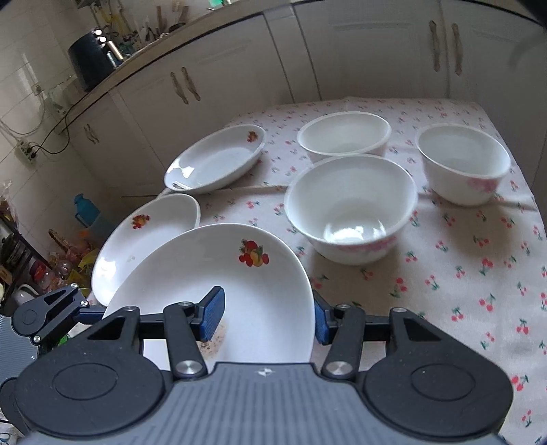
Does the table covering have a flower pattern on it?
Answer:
Yes, it has small flowers printed on it.
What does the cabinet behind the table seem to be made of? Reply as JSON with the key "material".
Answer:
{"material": "painted wood"}
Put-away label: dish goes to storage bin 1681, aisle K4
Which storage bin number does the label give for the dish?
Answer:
Bin 1681
Can you tell how far the stained plate at (212, 274) is from the camera? In metres, please. Reply in plain English.
Answer:
Looking through the camera, the stained plate at (212, 274) is about 0.184m away.
The cloth at (461, 274) is how far from the camera? In metres, please. Reply in plain English.
Answer:
The cloth at (461, 274) appears at a camera distance of 0.167m.
Which is closer: point (416, 185), point (254, 217)? Reply in plain English.
Answer:
Out of point (416, 185) and point (254, 217), closest to the camera is point (416, 185).
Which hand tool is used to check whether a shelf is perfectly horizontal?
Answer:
A spirit level
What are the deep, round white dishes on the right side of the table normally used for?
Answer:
Holding food such as soup
